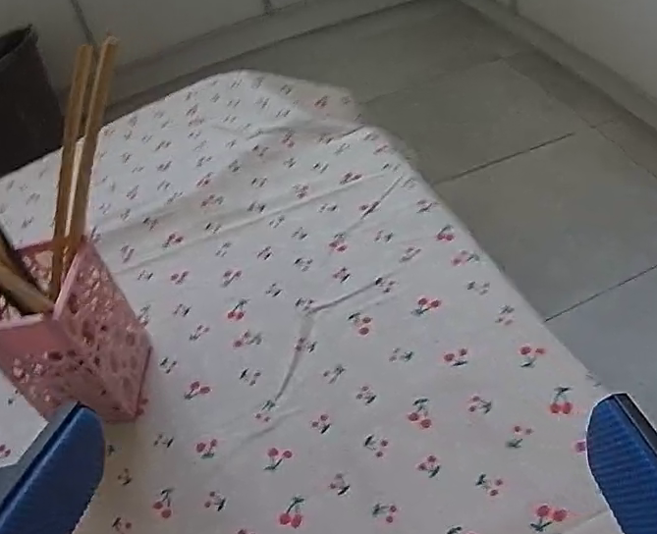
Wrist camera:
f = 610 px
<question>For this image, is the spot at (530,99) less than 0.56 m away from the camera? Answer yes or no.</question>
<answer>No.</answer>
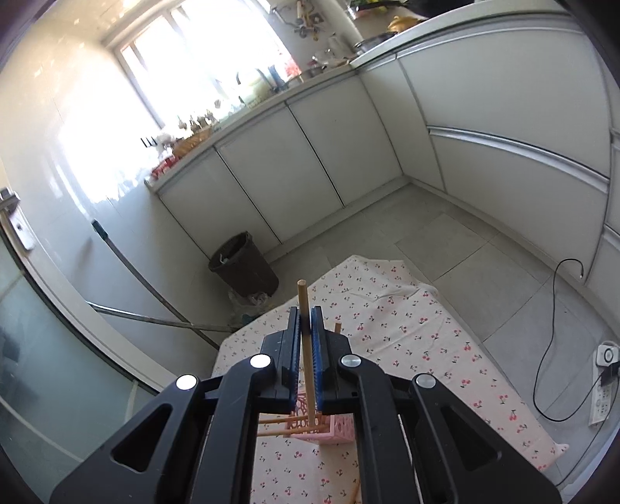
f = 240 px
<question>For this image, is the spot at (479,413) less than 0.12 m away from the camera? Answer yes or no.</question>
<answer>No.</answer>
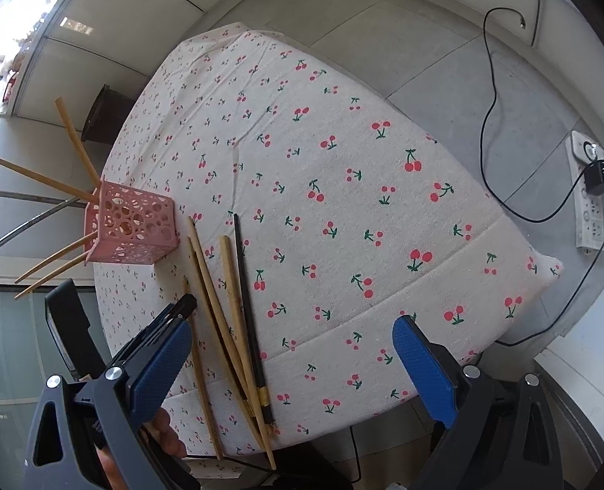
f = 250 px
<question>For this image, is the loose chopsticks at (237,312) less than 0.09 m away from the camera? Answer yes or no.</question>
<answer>No.</answer>
